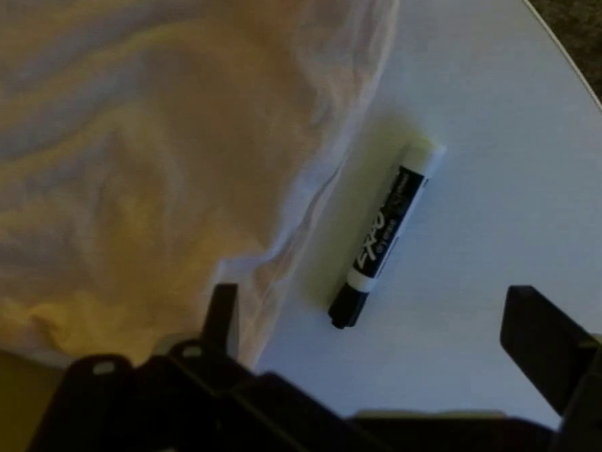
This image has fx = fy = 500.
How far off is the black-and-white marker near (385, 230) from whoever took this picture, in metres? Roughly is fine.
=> 0.28
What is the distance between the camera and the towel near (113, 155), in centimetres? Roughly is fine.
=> 27
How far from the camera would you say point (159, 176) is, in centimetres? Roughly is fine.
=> 27
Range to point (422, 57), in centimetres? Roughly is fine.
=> 26
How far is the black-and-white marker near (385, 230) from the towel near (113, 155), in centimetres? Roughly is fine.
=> 16
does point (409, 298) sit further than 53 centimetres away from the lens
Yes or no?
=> No
